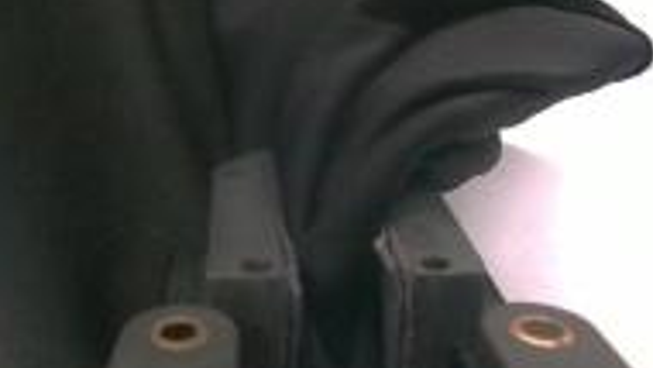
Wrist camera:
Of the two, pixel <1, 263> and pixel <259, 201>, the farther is pixel <1, 263>.
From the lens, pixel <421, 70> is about 4 in away.
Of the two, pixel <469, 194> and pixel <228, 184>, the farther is pixel <469, 194>.
